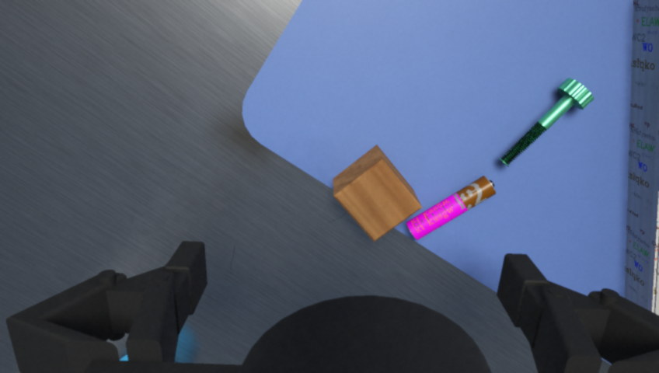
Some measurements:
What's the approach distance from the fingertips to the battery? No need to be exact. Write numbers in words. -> six centimetres
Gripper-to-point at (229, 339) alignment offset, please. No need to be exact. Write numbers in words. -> seven centimetres left and nine centimetres down
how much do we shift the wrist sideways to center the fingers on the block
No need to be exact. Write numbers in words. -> one centimetre right
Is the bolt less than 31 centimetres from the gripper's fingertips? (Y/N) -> Y
